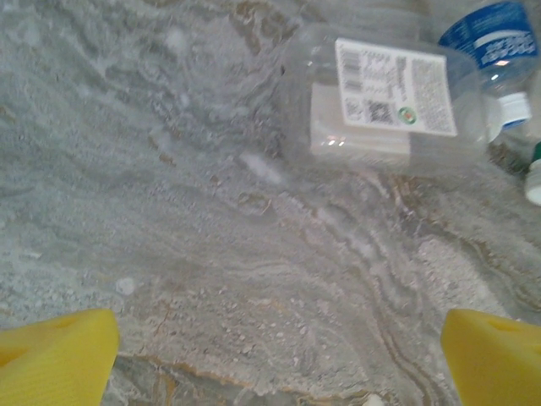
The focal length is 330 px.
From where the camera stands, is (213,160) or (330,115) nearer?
(330,115)

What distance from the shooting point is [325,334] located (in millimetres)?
220

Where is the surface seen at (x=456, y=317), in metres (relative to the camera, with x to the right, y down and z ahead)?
(0.048, 0.030, 0.086)

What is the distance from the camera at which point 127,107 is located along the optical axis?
0.217m

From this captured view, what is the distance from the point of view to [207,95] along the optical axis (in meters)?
0.234

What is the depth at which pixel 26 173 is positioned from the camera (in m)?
0.193

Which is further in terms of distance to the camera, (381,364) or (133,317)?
(381,364)

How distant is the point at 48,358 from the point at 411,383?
234 millimetres

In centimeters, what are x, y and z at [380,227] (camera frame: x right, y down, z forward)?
(8.0, 1.8, 24.9)

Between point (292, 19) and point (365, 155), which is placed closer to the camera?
point (365, 155)

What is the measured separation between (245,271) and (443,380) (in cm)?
16.4

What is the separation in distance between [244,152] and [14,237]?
0.145 metres

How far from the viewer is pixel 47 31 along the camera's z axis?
8.42 inches

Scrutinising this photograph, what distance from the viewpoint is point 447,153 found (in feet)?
0.719

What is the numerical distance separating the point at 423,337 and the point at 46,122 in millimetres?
292

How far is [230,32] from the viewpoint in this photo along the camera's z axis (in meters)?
0.250

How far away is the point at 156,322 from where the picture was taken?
0.195 metres
